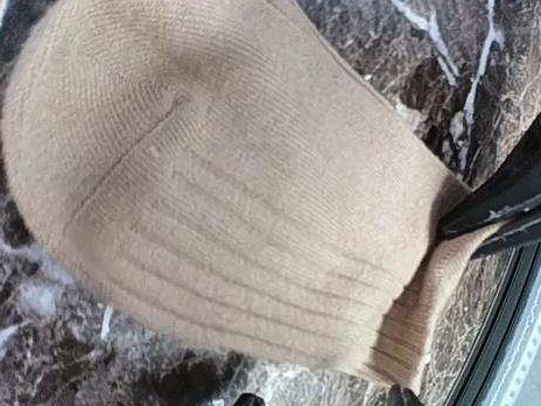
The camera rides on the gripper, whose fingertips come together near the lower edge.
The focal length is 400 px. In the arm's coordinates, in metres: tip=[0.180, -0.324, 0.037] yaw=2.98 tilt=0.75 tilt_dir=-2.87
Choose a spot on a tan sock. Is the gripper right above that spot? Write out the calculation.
Tan sock: at (204, 165)
Spot straight below the gripper: (267, 364)
Gap right in the image ≈ -0.019 m
Gap up in the image ≈ 0.060 m
Image right, in the arm's axes = (cos(yaw), sin(yaw)) = (cos(2.98), sin(2.98)) = (-0.987, 0.161)
Image up, in the arm's axes = (-sin(yaw), cos(yaw)) = (-0.161, -0.987)
Move = gap right × image right + gap up × image up = -0.019 × (-0.987, 0.161) + 0.060 × (-0.161, -0.987) = (0.009, -0.062) m
Target = tip + move = (0.180, -0.324) + (0.009, -0.062) = (0.189, -0.386) m
Distance to move = √(0.009² + (-0.062)²) = 0.063 m
Lined up (within 0.02 m)? 0.063 ≥ 0.02, so no
